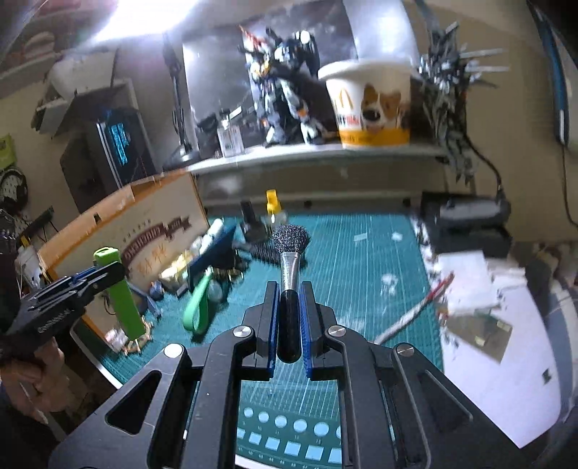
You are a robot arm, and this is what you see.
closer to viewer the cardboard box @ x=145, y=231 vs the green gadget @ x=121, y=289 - the green gadget
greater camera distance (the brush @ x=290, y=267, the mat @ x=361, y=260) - the mat
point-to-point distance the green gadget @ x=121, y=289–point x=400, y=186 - 53 cm
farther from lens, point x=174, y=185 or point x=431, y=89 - point x=174, y=185
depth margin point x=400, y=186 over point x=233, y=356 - 38 cm
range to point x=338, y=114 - 34 cm
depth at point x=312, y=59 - 34 cm
